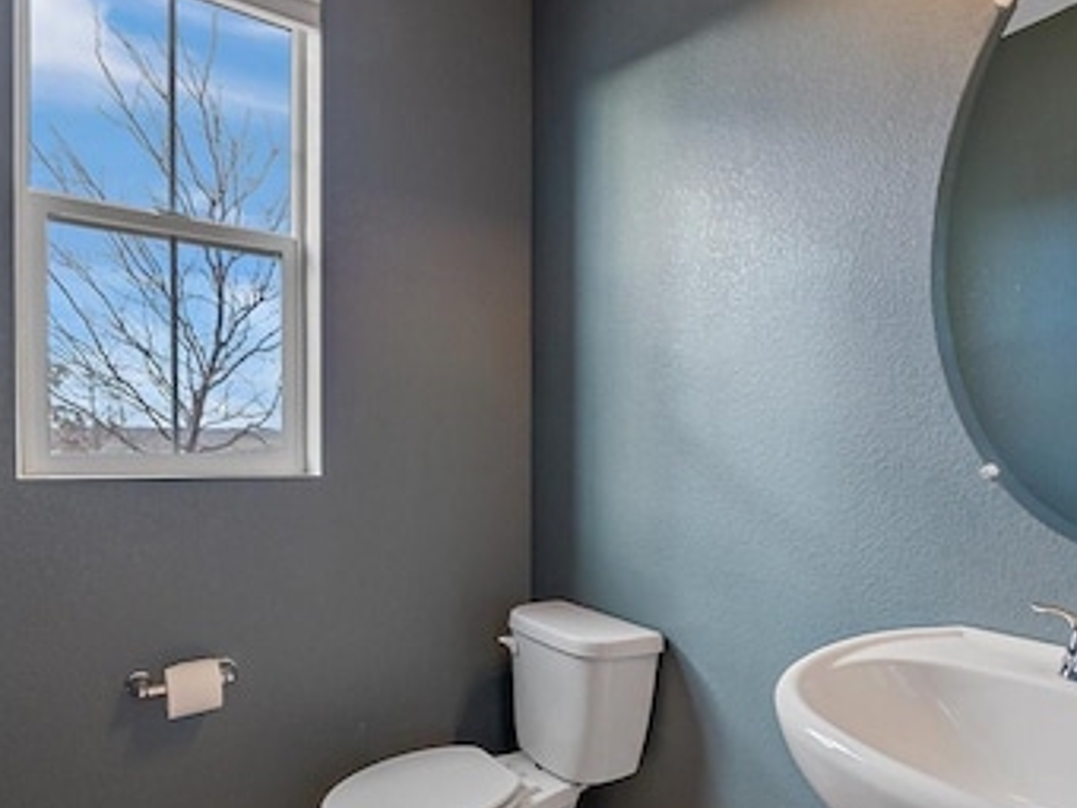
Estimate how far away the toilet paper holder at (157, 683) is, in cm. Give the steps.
Edges: (127, 687), (236, 668)
Real size ≈ 23.1 cm
Size in the image = √((236 - 127)² + (687 - 668)²) = 111 px
Focal length ≈ 720 px
Depth = focal length · real size / size in the image = 720 · 23.1 / 111 = 149.8 cm
